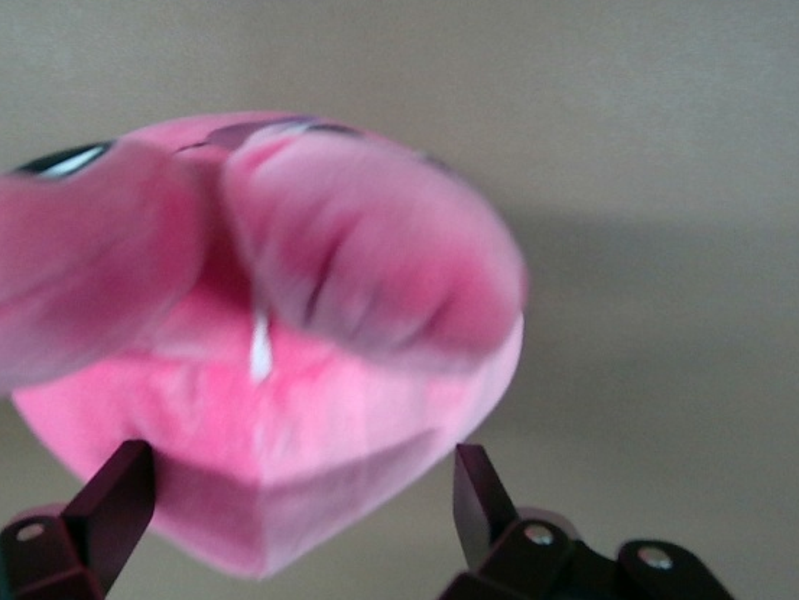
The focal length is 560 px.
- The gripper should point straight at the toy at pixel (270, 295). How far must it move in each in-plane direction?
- 0.1in left / 2.3in up
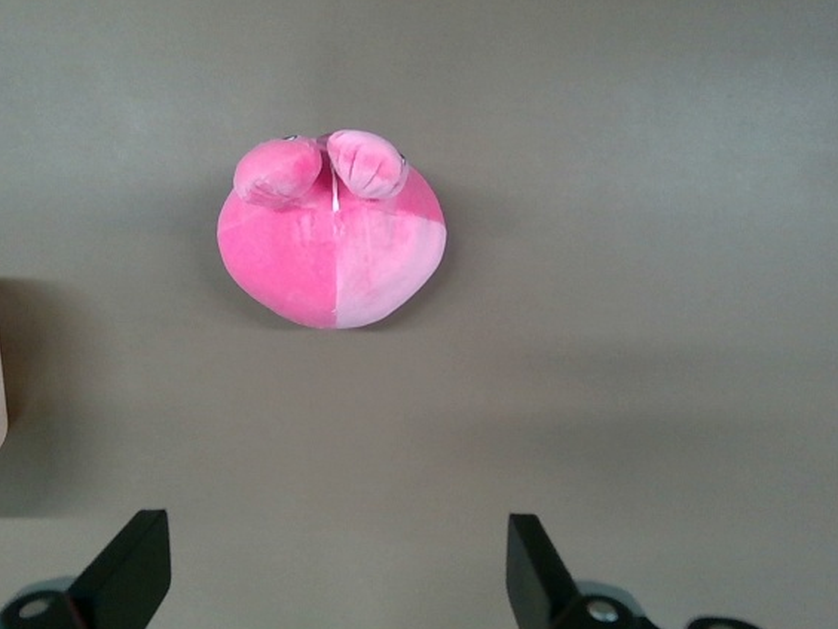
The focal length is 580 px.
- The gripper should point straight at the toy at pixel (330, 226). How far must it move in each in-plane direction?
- 0.9in left / 3.8in up
